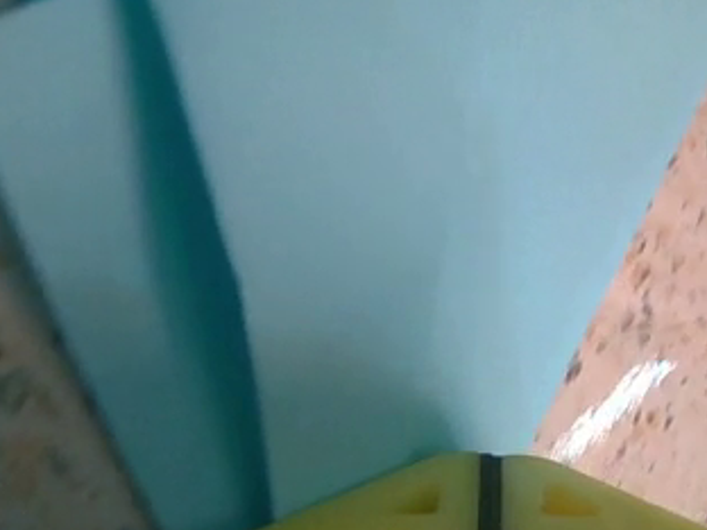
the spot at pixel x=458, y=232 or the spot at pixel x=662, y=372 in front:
spot at pixel x=458, y=232
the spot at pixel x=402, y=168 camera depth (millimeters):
83
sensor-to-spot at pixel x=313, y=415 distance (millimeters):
85
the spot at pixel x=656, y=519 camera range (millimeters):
74
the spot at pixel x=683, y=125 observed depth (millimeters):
103
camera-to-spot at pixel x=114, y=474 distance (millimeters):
76
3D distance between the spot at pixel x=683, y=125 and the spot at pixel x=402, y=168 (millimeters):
42
